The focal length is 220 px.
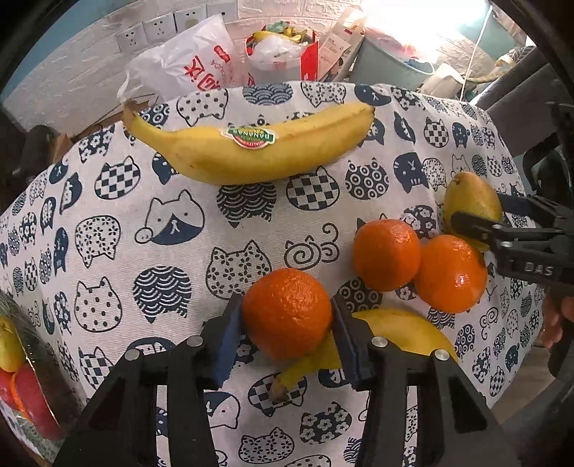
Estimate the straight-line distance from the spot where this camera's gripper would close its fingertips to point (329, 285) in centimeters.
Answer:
3.6

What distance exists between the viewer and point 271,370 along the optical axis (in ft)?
0.416

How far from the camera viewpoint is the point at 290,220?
0.497 feet

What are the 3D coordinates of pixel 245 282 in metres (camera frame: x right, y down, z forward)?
(-0.025, 0.026, 0.136)

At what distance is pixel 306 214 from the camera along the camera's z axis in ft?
0.507

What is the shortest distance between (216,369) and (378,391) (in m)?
0.053

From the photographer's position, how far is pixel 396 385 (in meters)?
0.051

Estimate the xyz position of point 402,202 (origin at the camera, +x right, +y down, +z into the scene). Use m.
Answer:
(0.101, -0.035, 0.169)

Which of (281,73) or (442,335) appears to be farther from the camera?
(281,73)

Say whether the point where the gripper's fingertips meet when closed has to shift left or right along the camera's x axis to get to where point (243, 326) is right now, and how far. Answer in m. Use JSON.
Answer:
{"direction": "left", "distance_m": 0.021}

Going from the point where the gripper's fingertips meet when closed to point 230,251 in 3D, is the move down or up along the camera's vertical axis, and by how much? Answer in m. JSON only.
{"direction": "up", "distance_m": 0.029}

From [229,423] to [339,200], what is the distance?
18.2 cm

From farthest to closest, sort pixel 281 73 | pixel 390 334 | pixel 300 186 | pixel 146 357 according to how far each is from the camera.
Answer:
pixel 281 73 → pixel 300 186 → pixel 390 334 → pixel 146 357

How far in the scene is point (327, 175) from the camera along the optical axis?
16.1 centimetres

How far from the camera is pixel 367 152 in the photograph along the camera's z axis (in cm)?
16.5

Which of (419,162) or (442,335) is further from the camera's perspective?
(419,162)

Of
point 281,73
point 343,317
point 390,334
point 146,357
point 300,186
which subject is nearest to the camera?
point 146,357

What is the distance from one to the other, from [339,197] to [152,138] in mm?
133

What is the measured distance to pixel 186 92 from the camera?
393 mm

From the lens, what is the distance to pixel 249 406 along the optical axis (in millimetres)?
117

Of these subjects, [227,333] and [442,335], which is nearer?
[227,333]

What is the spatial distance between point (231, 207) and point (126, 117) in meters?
0.090

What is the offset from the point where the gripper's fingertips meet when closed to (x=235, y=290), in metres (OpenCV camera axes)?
(-0.031, -0.005, 0.003)

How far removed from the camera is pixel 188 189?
13.8 centimetres

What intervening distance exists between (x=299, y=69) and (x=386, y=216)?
0.427 metres

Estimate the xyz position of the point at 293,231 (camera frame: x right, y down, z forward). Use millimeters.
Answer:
(6, -7, 151)

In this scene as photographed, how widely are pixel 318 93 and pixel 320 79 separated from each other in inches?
20.49
